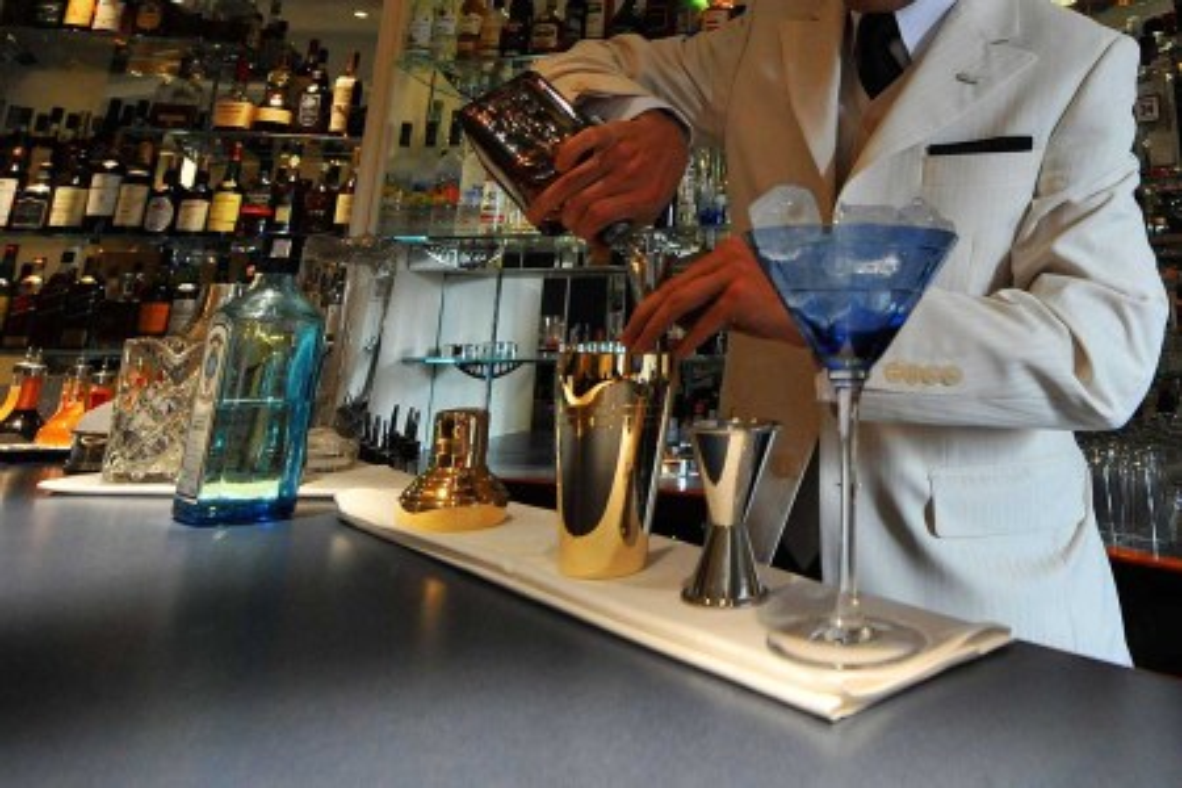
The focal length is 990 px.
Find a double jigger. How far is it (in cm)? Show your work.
Location: (728, 510)
Endpoints: (721, 605), (736, 421)
Span in pixels = √((736 − 721)² + (605 − 421)²) = 185 px
Real span ≈ 10.2 cm
Depth = focal length × real span / span in pixels = 990 × 10.2 / 185 = 54.6 cm
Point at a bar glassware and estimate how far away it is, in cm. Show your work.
Location: (849, 342)
Endpoints: (844, 668), (854, 227)
Span in pixels = √((854 − 844)² + (668 − 227)²) = 441 px
Real span ≈ 20.9 cm
Depth = focal length × real span / span in pixels = 990 × 20.9 / 441 = 46.9 cm
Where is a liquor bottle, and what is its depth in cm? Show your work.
Location: (253, 403)
Endpoints: (224, 524), (290, 240)
Span in pixels = √((290 − 224)² + (524 − 240)²) = 292 px
Real span ≈ 22.1 cm
Depth = focal length × real span / span in pixels = 990 × 22.1 / 292 = 74.9 cm
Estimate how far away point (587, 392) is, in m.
0.590
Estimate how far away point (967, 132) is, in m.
0.811
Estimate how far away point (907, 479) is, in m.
0.768
